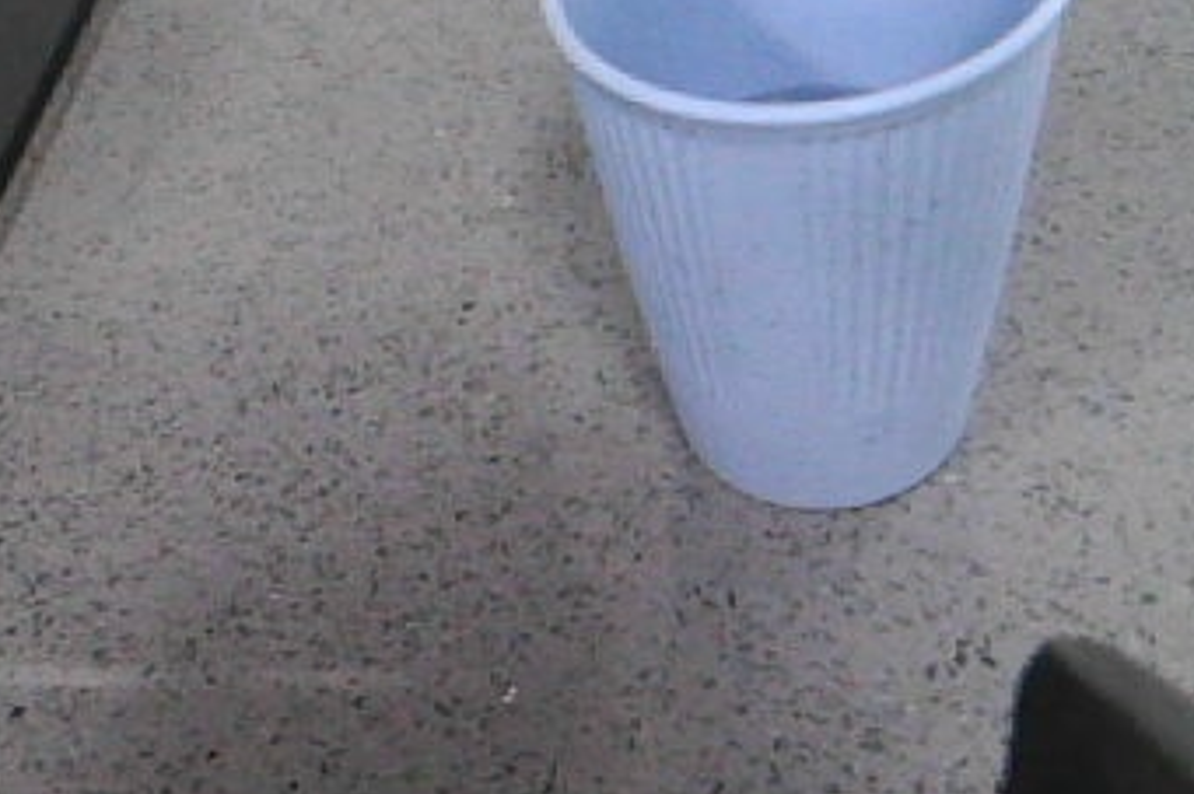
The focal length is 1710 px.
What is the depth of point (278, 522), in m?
0.346
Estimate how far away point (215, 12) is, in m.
0.486
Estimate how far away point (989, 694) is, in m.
0.291
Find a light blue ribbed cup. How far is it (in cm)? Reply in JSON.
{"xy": [803, 12], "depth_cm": 31.6}
